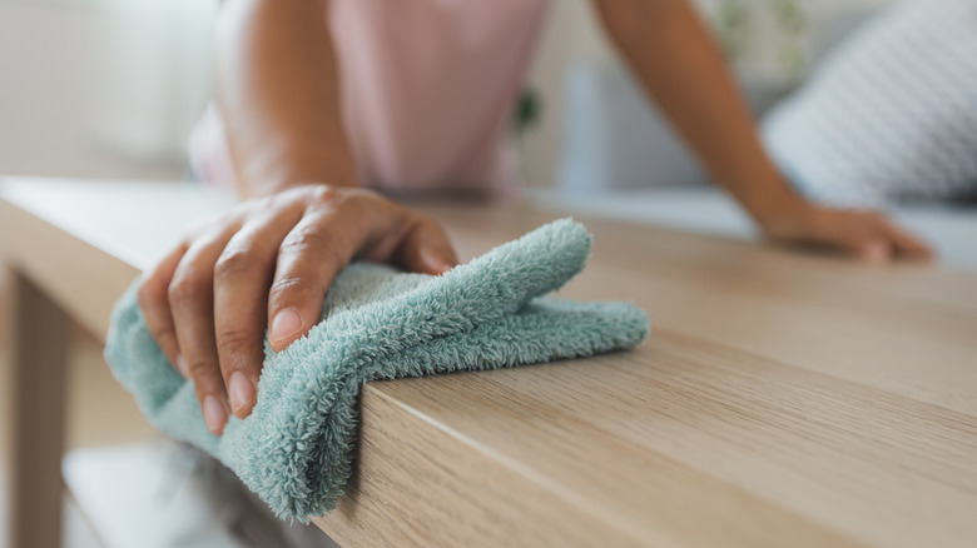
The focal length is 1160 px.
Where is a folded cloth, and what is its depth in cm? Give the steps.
Pixel: (372, 350)
Edges: (162, 429), (631, 305)
Size in pixels = sqrt((631 - 162)^2 + (429 - 305)^2) = 485 px
Physical size: about 20.0 cm
Depth = focal length * physical size / size in pixels = 1160 * 20.0 / 485 = 47.8 cm
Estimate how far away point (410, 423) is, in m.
0.430
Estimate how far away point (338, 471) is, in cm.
46.1
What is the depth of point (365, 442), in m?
0.456
